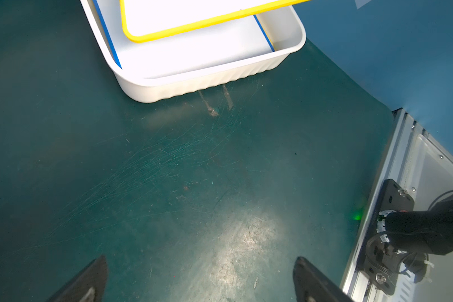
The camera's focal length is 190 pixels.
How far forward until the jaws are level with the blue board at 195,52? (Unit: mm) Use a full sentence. Looking down the gripper's axis, the fingertips are behind the blue board at 195,52 by 307mm.
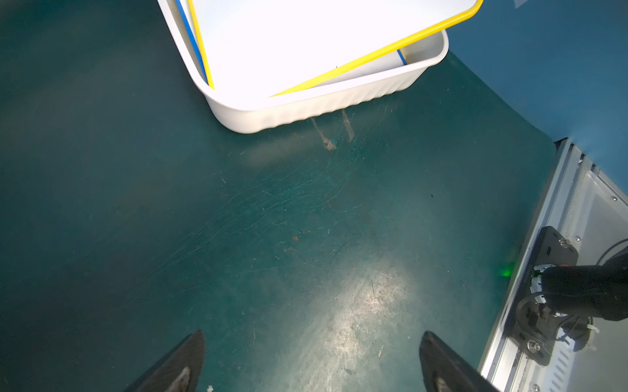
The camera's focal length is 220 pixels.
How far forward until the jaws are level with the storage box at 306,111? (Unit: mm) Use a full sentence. Looking down the gripper's axis, the fingertips are behind the storage box at 306,111 by 237mm.
